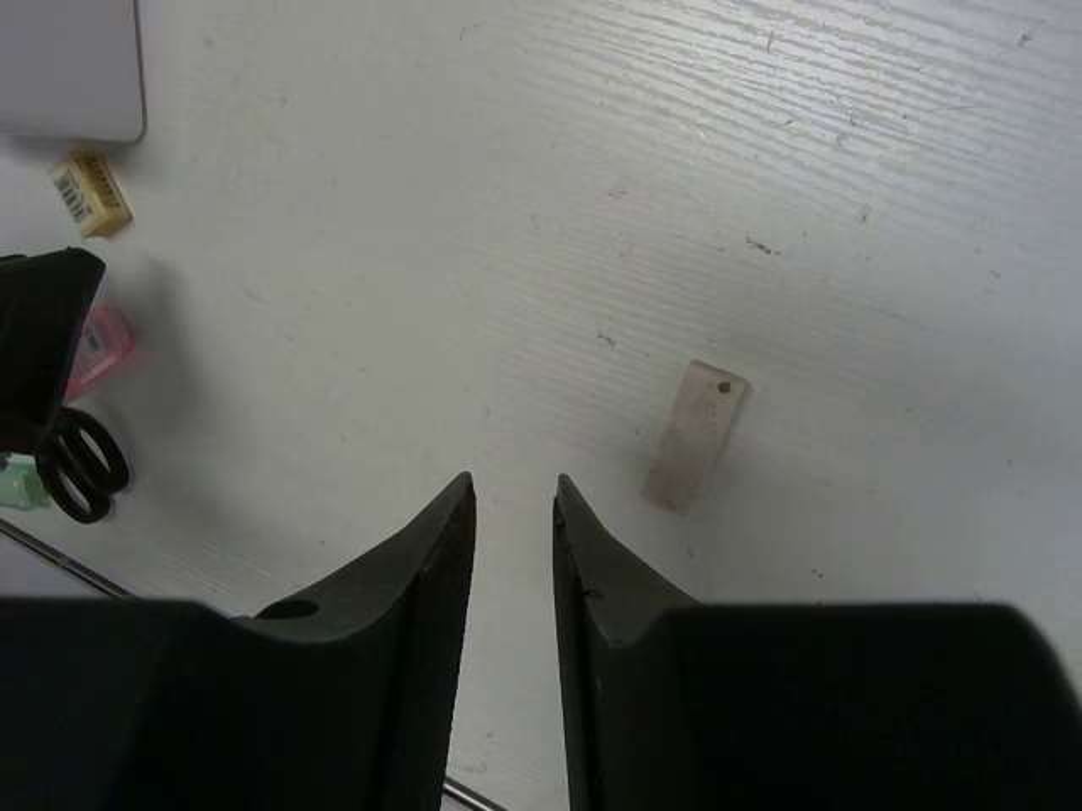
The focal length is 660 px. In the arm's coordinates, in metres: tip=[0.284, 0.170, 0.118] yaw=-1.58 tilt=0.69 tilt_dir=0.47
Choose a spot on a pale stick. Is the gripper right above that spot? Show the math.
Pale stick: at (694, 436)
Going straight down, the gripper lands at: (627, 386)
Error right in the picture ~ 0.027 m
Error up in the picture ~ -0.013 m
Picture right, in the arm's axes = (cos(yaw), sin(yaw)) = (cos(-1.58), sin(-1.58)) = (-0.009, -1.000)
Picture up, in the arm's axes = (-sin(yaw), cos(yaw)) = (1.000, -0.009)
Move = error right * picture right + error up * picture up = 0.027 * (-0.009, -1.000) + (-0.013) * (1.000, -0.009) = (-0.013, -0.027) m
New position = tip + move = (0.284, 0.170) + (-0.013, -0.027) = (0.271, 0.143) m
Length of the move = sqrt((-0.013)**2 + (-0.027)**2) = 0.030 m
Lined up (within 0.02 m)? 0.030 >= 0.02, so no
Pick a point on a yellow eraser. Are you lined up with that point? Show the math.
Yellow eraser: at (90, 193)
Going straight down, the gripper lands at: (627, 386)
Error right in the picture ~ -0.243 m
Error up in the picture ~ 0.069 m
Picture right, in the arm's axes = (cos(yaw), sin(yaw)) = (cos(-1.58), sin(-1.58)) = (-0.009, -1.000)
Picture up, in the arm's axes = (-sin(yaw), cos(yaw)) = (1.000, -0.009)
Move = error right * picture right + error up * picture up = -0.243 * (-0.009, -1.000) + 0.069 * (1.000, -0.009) = (0.071, 0.242) m
New position = tip + move = (0.284, 0.170) + (0.071, 0.242) = (0.355, 0.412) m
Length of the move = sqrt(0.071**2 + 0.242**2) = 0.252 m
Lined up (within 0.02 m)? 0.252 >= 0.02, so no
